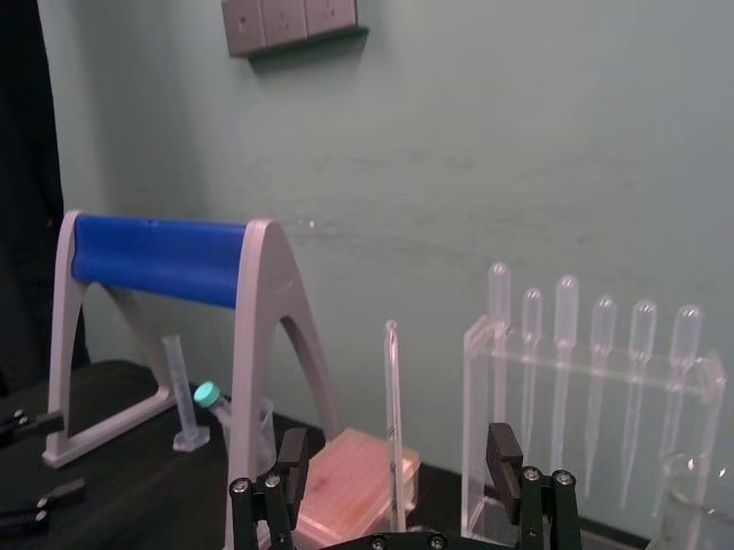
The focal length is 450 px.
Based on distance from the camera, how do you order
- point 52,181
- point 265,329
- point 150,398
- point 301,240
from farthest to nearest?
point 52,181
point 301,240
point 150,398
point 265,329

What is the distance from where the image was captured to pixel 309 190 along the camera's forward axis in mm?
794

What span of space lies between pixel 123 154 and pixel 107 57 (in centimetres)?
20.5

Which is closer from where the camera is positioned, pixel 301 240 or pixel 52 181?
pixel 301 240

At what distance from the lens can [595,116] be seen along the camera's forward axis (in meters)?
0.53

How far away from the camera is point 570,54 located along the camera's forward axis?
0.53m

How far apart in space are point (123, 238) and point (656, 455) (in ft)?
2.27

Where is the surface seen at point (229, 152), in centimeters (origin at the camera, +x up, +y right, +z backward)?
(25.1, -27.4, -87.2)

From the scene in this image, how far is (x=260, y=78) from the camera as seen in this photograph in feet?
2.57

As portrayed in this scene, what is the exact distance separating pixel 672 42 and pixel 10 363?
1.09 m

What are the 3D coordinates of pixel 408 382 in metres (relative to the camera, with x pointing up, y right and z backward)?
(-0.173, 0.065, -0.782)

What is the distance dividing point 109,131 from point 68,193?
31.0 cm

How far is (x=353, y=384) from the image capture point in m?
0.86

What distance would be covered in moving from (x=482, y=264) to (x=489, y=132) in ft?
0.60

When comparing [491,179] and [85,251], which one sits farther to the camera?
[491,179]

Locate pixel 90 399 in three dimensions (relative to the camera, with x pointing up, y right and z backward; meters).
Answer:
(-0.168, -0.403, -0.641)

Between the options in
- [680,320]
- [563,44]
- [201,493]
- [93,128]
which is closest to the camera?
[680,320]

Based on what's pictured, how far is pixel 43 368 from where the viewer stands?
32.28 inches

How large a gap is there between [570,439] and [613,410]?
67 mm

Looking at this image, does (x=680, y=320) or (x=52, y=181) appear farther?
(x=52, y=181)

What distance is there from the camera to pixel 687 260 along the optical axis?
518mm

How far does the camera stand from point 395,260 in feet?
2.42

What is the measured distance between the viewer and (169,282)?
0.41 meters
